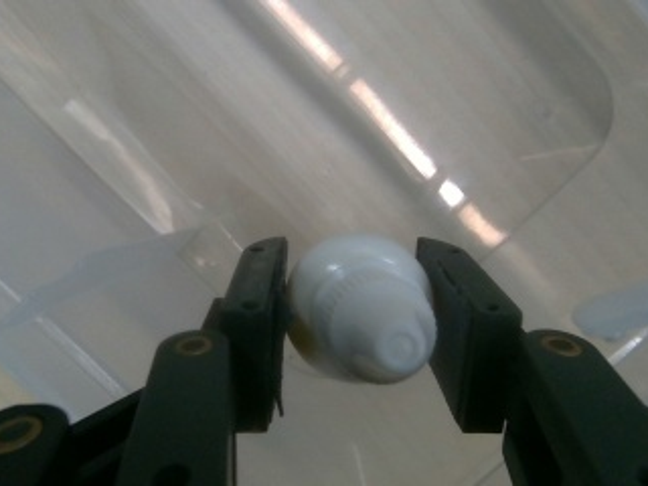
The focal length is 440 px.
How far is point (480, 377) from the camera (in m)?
0.075
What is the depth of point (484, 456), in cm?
19.9
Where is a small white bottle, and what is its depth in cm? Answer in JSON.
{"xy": [361, 308], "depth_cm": 7.6}
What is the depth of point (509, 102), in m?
0.178
